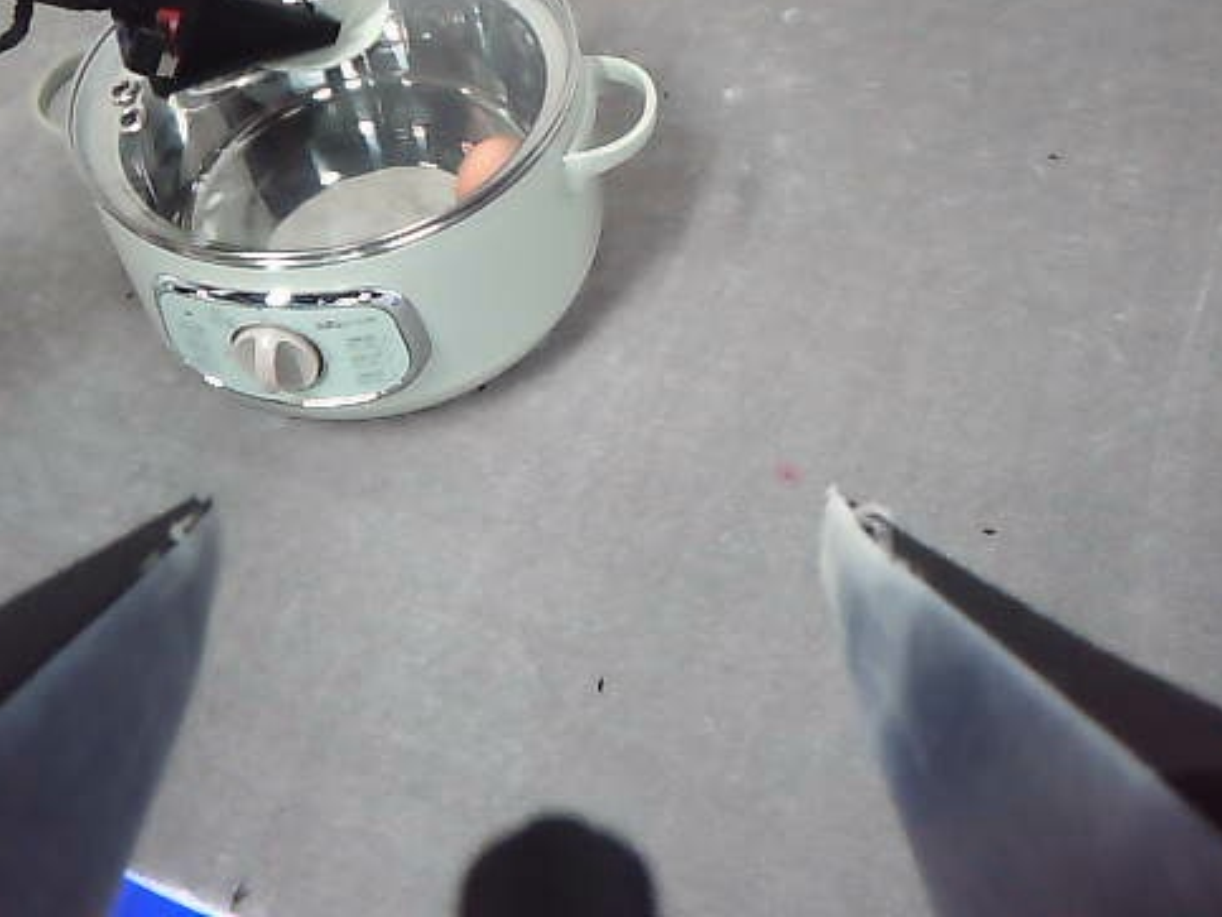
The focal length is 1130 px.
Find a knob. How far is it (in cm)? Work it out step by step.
Pixel: (284, 359)
Endpoints: (233, 358), (321, 358)
Size in pixels = 321 − 233 = 88 px
Physical size ≈ 4.1 cm
Depth = focal length × physical size ÷ size in pixels = 1130 × 4.1 ÷ 88 = 52.6 cm
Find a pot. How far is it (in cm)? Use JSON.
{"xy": [397, 140], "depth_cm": 64.8}
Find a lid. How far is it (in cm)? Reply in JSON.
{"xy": [324, 157], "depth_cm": 64.7}
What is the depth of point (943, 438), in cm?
53.6
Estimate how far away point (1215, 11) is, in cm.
69.4
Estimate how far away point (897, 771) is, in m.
0.11
